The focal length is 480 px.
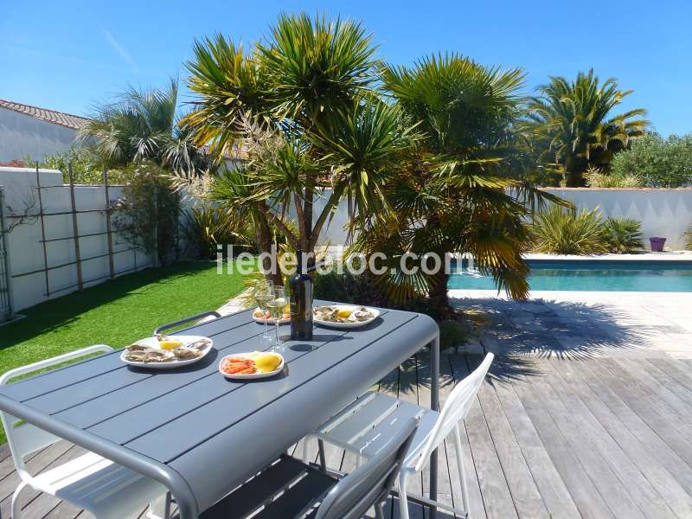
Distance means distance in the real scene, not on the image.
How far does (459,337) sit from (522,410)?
1.25m

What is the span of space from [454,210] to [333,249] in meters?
6.13

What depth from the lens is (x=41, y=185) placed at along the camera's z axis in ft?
21.9

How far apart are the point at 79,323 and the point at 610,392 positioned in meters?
5.34

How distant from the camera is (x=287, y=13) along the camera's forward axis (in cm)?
431

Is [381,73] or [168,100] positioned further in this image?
[168,100]

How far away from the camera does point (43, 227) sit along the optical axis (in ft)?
21.8

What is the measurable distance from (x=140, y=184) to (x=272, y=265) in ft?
17.5

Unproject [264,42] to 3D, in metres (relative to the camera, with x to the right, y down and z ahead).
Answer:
(-0.79, -2.10, 4.67)

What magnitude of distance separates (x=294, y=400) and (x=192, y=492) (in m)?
0.44

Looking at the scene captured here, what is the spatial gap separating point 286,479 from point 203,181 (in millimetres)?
2818

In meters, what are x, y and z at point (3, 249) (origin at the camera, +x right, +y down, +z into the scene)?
(-4.04, -0.12, 5.69)

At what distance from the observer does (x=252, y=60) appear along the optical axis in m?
4.59

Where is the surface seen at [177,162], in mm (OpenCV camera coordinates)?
(-4232, -2448, 12125)

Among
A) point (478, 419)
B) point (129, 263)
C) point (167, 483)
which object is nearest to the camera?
point (167, 483)

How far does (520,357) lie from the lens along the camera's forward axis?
422cm

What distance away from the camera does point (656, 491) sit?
2.29 meters

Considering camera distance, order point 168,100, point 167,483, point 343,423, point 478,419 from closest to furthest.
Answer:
point 167,483 → point 343,423 → point 478,419 → point 168,100

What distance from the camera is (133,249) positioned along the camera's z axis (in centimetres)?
923

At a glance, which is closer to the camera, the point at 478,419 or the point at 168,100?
the point at 478,419

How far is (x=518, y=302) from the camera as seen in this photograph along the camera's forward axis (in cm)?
640

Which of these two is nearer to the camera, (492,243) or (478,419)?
(478,419)

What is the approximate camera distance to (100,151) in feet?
42.2
